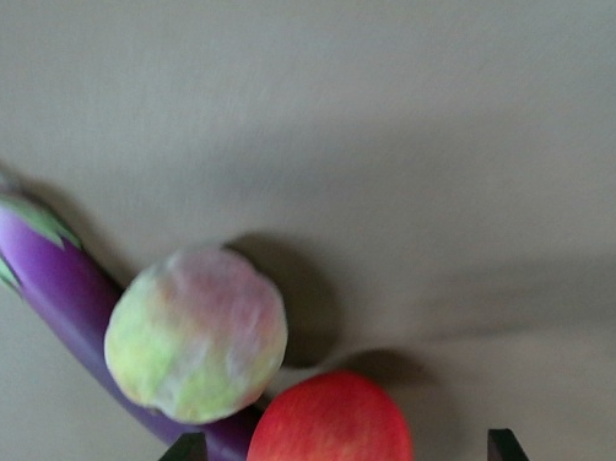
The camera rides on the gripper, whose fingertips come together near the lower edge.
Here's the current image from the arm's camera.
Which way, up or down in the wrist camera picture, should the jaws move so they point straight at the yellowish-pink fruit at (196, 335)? Up
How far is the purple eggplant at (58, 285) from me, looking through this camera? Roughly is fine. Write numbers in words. Twenty-three centimetres
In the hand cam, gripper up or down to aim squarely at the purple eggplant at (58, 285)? Up
